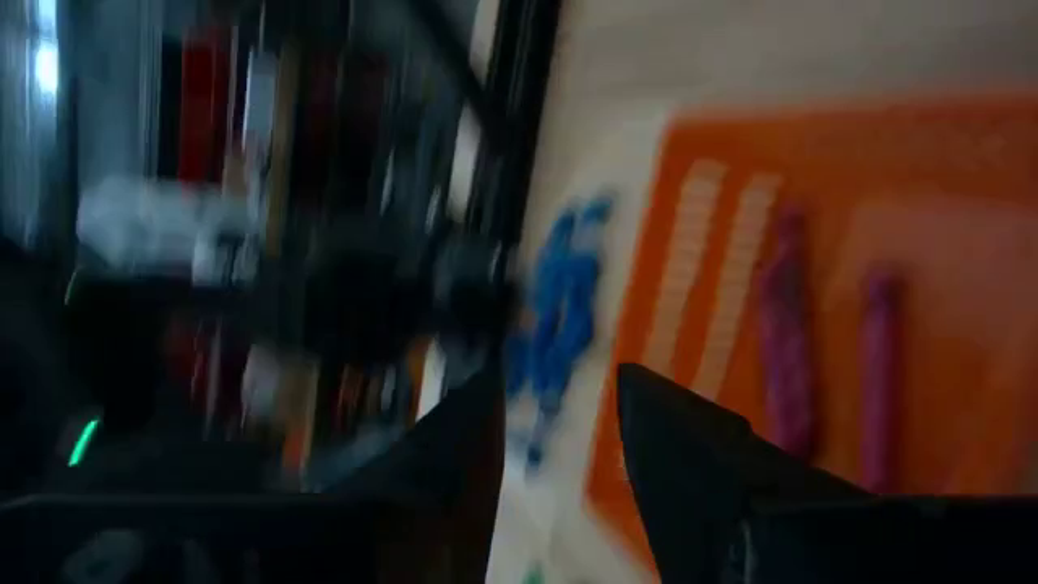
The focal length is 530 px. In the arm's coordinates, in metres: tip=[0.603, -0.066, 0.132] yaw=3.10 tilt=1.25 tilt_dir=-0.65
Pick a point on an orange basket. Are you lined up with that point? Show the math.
Orange basket: pixel (905, 177)
Spot straight below the gripper: (922, 394)
Error right in the image ~ 0.013 m, ignoring height (the point only appears left of the landing spot because of the viewpoint)
Error up in the image ~ 0.060 m
Image right, in the arm's axes = (cos(yaw), sin(yaw)) = (cos(3.10), sin(3.10)) = (-0.999, 0.042)
Image up, in the arm's axes = (-sin(yaw), cos(yaw)) = (-0.042, -0.999)
Move = error right * image right + error up * image up = 0.013 * (-0.999, 0.042) + 0.060 * (-0.042, -0.999) = (-0.016, -0.059) m
Goal = tip + move = (0.603, -0.066) + (-0.016, -0.059) = (0.587, -0.125) m
Distance to move = sqrt((-0.016)**2 + (-0.059)**2) = 0.061 m
Lined up (within 0.02 m)? 0.061 >= 0.02, so no
